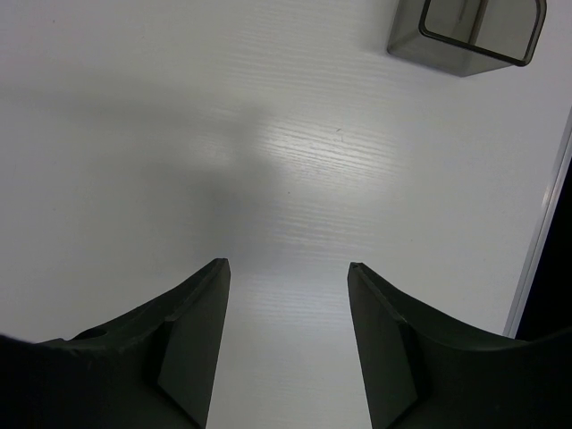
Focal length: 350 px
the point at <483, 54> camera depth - 0.219 m
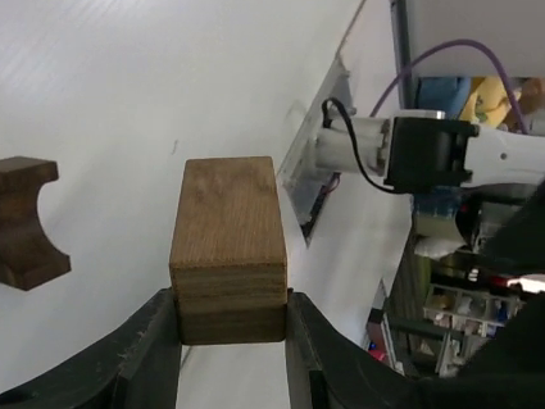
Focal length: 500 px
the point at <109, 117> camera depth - 0.310 m
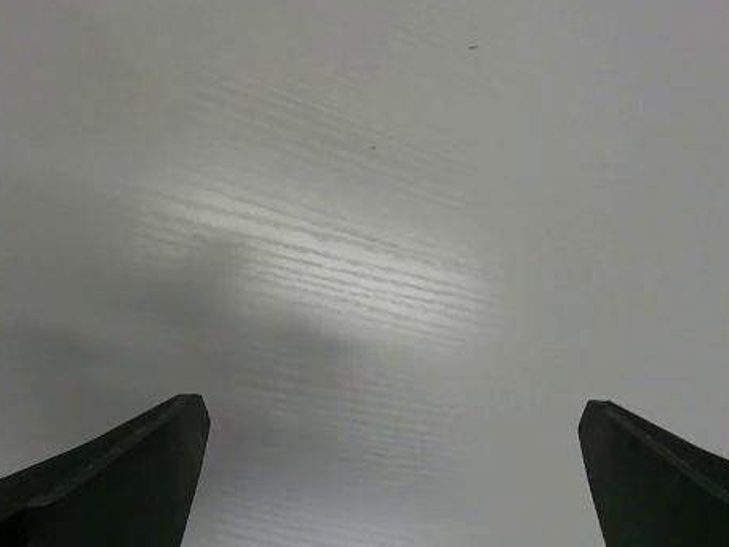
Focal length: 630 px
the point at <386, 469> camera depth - 0.274 m
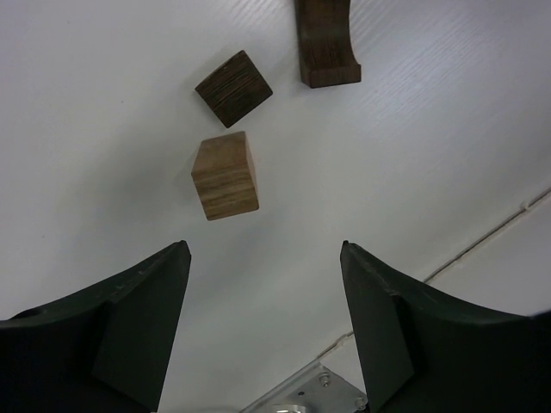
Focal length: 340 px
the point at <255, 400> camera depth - 0.349 m
